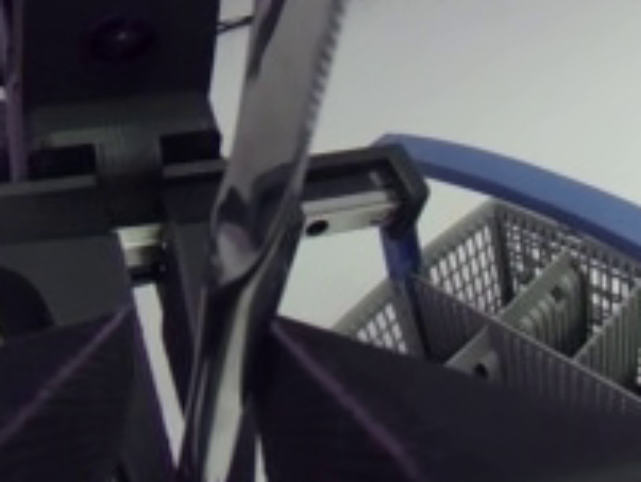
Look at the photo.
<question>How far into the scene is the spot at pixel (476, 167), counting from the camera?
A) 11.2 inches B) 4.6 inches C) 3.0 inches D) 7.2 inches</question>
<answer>A</answer>
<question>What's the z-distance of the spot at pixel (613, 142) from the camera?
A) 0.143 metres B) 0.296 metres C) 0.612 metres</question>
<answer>C</answer>
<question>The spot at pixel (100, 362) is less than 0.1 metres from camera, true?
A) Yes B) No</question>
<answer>A</answer>
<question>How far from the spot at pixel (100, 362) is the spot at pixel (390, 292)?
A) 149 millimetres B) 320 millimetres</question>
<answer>B</answer>
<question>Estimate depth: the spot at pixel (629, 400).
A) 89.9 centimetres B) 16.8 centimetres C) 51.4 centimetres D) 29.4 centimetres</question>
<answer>D</answer>
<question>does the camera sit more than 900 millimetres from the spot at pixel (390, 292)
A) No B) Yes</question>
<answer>A</answer>
